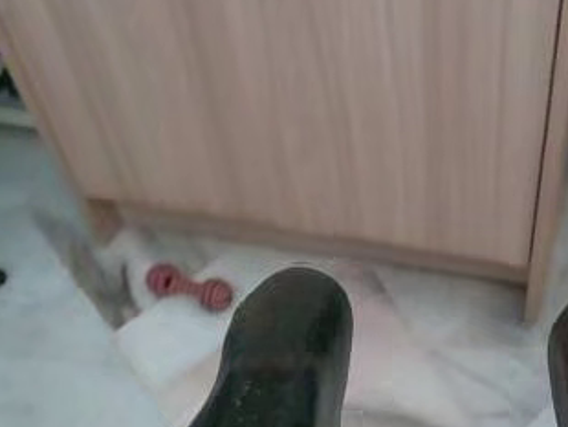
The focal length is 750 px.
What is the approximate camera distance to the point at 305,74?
2.389ft

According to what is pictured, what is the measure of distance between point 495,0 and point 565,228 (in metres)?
0.439

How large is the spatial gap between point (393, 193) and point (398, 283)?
0.544 ft

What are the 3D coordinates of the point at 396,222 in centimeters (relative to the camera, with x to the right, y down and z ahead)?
(12.3, 1.1, 81.1)

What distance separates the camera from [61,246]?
3.455 ft

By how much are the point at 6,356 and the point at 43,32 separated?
0.374 meters

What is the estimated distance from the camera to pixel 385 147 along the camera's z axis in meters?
0.749

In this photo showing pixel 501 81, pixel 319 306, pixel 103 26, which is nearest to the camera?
pixel 319 306

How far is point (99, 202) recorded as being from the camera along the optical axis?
100.4 centimetres

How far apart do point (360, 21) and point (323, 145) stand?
153mm

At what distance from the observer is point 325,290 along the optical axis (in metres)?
0.102

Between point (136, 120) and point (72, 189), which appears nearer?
point (136, 120)

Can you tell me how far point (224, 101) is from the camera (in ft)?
2.599

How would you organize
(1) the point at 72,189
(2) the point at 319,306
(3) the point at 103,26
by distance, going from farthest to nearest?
(1) the point at 72,189, (3) the point at 103,26, (2) the point at 319,306

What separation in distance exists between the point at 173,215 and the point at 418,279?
0.316 m

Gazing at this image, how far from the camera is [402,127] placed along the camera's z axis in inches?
28.50

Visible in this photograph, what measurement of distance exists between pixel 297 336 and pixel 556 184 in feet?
2.175

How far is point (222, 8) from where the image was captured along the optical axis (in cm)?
71.5

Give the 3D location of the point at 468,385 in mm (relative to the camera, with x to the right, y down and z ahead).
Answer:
(200, 188, 784)

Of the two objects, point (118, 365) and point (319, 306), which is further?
point (118, 365)

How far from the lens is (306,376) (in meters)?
0.076

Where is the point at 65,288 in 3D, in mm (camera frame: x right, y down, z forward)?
(-274, 98, 990)

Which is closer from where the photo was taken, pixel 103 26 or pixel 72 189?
pixel 103 26
